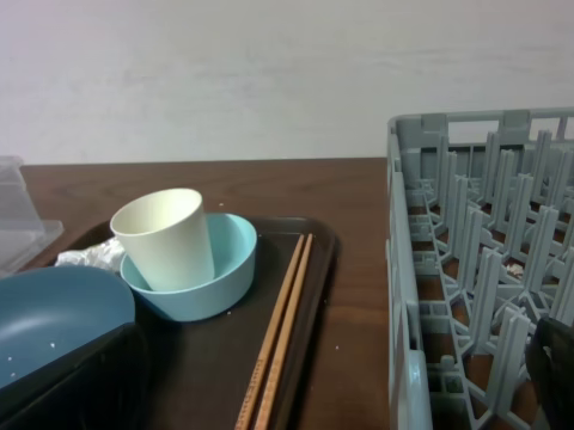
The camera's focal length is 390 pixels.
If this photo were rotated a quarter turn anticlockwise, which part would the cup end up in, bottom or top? bottom
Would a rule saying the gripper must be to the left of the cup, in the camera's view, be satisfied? no
